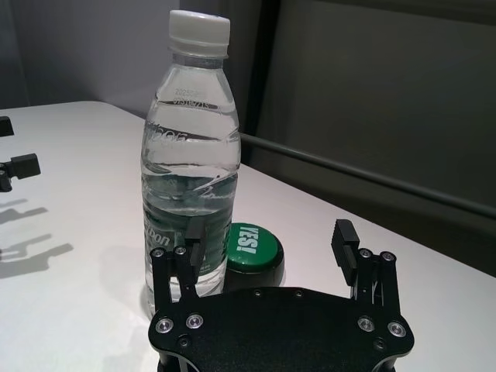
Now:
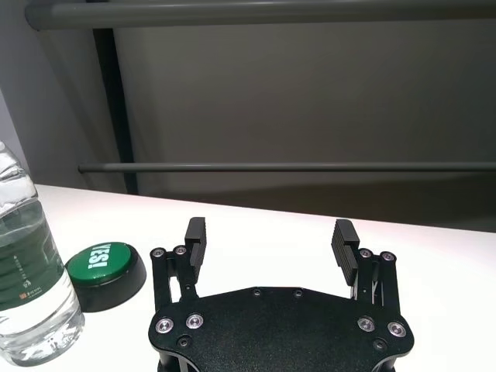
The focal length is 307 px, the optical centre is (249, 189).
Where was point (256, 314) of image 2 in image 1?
on the gripper
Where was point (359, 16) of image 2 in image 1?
out of view
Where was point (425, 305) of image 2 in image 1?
out of view
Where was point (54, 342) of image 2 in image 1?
hidden
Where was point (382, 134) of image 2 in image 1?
out of view
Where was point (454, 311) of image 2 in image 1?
out of view
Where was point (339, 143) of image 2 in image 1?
out of view
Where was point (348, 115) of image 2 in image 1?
out of view
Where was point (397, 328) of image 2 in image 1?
on the gripper
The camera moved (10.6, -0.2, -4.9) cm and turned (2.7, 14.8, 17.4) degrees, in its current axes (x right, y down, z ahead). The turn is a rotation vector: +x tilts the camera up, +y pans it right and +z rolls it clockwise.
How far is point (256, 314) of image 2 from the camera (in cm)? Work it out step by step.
Same point in image 1: it moves with the camera, so can't triangulate
Depth ≈ 10.6 cm
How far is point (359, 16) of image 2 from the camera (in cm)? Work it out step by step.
Same point in image 1: out of view, so can't triangulate
Depth ≈ 59.2 cm
